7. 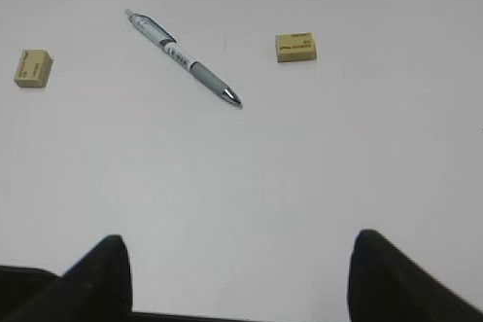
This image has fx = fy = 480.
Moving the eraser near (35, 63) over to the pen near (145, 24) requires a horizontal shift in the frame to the right.
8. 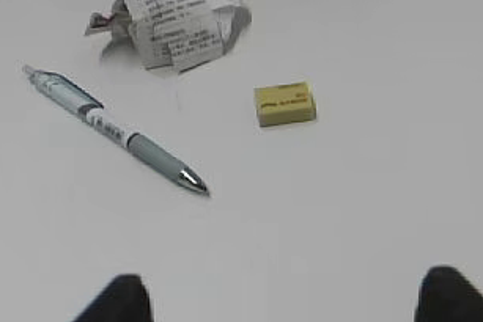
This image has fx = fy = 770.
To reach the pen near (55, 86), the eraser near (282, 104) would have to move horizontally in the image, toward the left.
